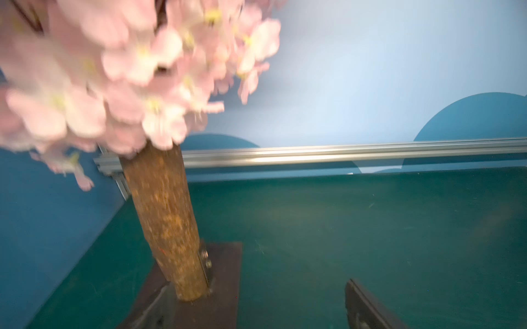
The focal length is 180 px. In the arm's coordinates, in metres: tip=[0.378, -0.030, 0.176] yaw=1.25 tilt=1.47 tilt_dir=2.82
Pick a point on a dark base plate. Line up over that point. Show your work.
Dark base plate: at (158, 311)
Where the gripper would land: below the image
Error right in the image ~ -0.041 m
Error up in the image ~ -0.018 m, after correcting for the viewing angle (in raw pixels, the point is above the landing spot)
Image right, in the arm's axes = (cos(yaw), sin(yaw)) = (cos(1.25), sin(1.25)) = (0.315, 0.949)
Image up, in the arm's axes = (-sin(yaw), cos(yaw)) = (-0.949, 0.315)
Move = error right * image right + error up * image up = -0.041 * (0.315, 0.949) + (-0.018) * (-0.949, 0.315) = (0.004, -0.045) m
Goal = tip + move = (0.378, -0.030) + (0.004, -0.045) = (0.382, -0.075) m
Length of the move = sqrt(0.004**2 + (-0.045)**2) = 0.045 m
Already lined up (within 0.02 m)? 0.045 >= 0.02, so no
